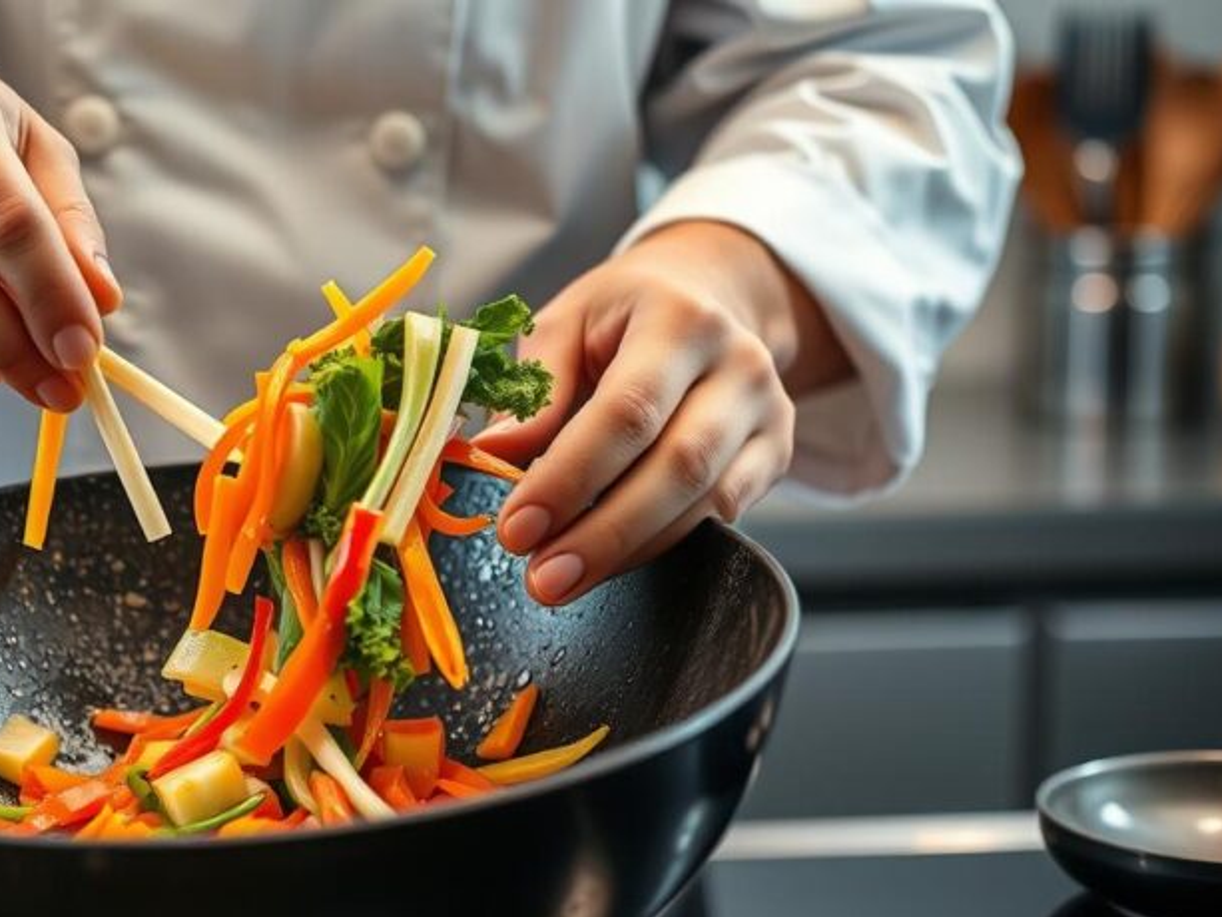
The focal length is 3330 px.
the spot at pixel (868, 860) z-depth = 133.9 cm.
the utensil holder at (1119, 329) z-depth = 249.6 cm.
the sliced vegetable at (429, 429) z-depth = 115.5 cm.
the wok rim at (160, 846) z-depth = 93.7 cm.
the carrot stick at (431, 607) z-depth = 117.0 cm.
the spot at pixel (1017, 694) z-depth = 217.5 cm.
